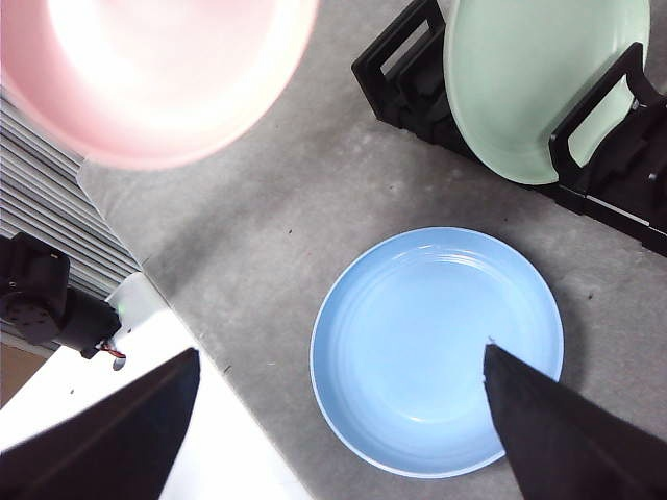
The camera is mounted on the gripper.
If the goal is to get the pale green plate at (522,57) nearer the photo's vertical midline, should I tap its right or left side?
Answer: right
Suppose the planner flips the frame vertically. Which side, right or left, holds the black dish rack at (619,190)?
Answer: right
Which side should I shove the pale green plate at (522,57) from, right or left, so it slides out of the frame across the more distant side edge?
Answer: right
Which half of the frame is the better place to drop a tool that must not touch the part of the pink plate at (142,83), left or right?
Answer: right
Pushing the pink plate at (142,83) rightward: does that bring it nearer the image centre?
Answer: yes
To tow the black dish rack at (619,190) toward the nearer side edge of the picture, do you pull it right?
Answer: yes
